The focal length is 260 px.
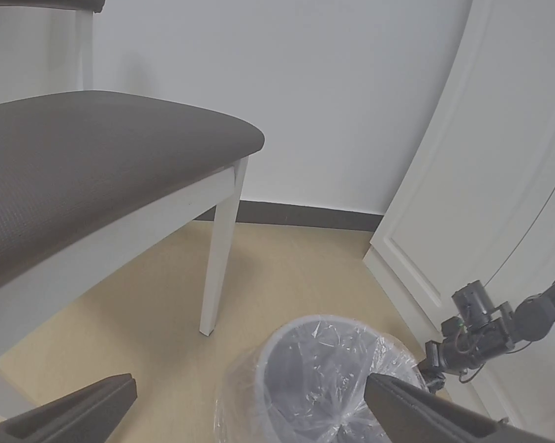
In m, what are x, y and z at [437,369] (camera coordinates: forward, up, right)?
(0.371, -0.252, 0.295)

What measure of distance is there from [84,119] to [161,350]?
1.463 feet

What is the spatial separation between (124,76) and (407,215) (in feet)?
2.96

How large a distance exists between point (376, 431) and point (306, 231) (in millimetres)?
795

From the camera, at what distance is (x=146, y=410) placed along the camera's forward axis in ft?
1.10

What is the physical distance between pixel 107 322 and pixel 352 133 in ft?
3.03

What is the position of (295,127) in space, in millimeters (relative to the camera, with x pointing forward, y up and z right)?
(806, 301, 62)

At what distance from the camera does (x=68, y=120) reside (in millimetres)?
188

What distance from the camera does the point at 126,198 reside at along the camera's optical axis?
0.13m

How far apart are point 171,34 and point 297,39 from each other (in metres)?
0.34

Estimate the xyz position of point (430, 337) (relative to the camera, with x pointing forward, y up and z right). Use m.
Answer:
(0.626, -0.315, 0.447)

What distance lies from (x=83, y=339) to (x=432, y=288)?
0.88m

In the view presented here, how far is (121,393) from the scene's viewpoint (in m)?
0.07

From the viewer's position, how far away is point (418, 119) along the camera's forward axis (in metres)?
0.91

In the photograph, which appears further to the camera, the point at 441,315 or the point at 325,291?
the point at 325,291

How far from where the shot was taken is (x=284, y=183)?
2.990ft

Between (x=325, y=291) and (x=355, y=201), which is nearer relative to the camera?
(x=325, y=291)

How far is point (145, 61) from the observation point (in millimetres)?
564

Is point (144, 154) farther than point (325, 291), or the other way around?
point (325, 291)

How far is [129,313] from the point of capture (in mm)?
490

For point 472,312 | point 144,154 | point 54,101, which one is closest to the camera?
point 144,154

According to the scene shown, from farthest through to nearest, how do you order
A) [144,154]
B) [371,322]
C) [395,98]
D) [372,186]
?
[372,186], [395,98], [371,322], [144,154]

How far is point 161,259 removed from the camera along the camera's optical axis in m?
0.67
